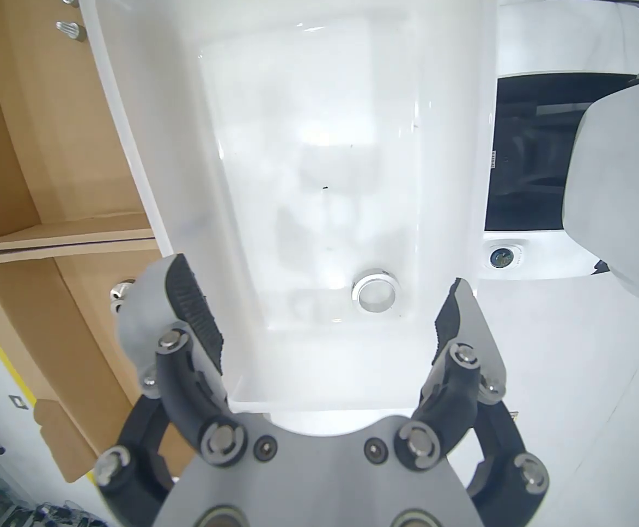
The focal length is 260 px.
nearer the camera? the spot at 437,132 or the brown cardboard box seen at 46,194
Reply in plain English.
The spot at 437,132 is the nearer one.

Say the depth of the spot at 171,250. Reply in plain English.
Estimated at 6.6 in.

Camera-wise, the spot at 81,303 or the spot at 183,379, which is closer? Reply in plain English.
The spot at 183,379, it seems.

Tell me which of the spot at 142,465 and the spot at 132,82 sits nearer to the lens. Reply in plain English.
That would be the spot at 142,465.

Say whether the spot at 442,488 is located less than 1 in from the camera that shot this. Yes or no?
no

